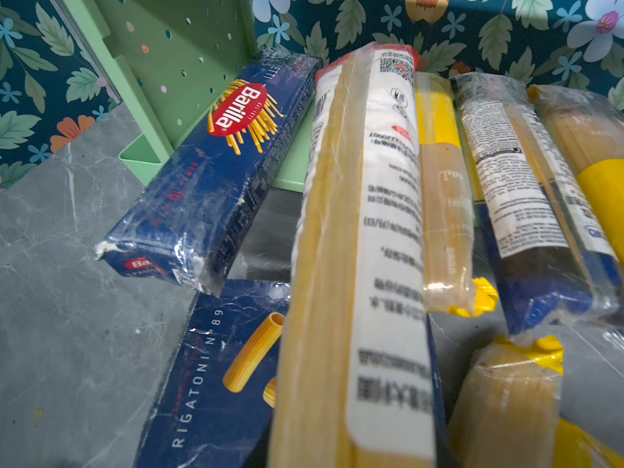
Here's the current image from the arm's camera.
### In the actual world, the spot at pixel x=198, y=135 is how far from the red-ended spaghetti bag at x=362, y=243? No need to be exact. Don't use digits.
one hundred seventy-three millimetres

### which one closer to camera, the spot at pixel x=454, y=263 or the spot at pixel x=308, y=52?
the spot at pixel x=454, y=263

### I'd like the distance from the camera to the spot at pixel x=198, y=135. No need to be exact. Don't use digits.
two hundred two millimetres

